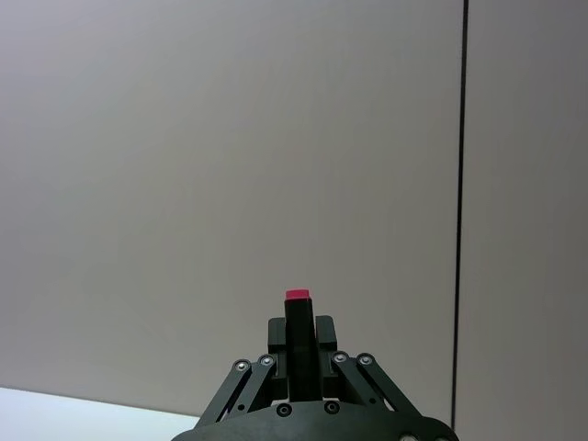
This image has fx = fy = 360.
Operator: Please tell me the depth of point (554, 175) as seen from the camera. Report lengths in cm. Don't use digits.
Robot: thirty-two centimetres
Operator: Is the pen located at (297, 317) or point (511, 283) the nearer one?
Robot: the pen located at (297, 317)
Operator: camera to point (531, 382) distance pls
Report lengths in cm. Don't use digits.
Robot: thirty-seven centimetres
Operator: From the camera's point of view, which is nearer: point (22, 231) or point (264, 205)?
Robot: point (264, 205)
